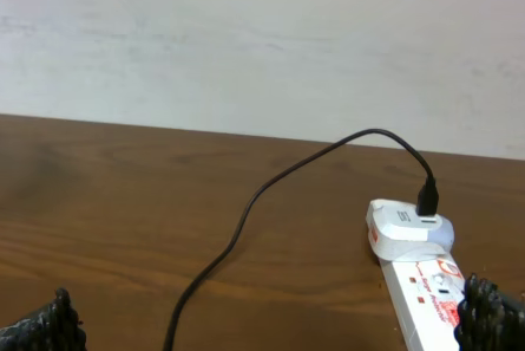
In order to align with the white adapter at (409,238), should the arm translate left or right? right
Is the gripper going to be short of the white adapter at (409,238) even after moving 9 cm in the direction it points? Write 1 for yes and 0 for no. 1
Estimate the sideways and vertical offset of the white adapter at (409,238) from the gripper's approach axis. right: 12.6 cm, down: 10.2 cm
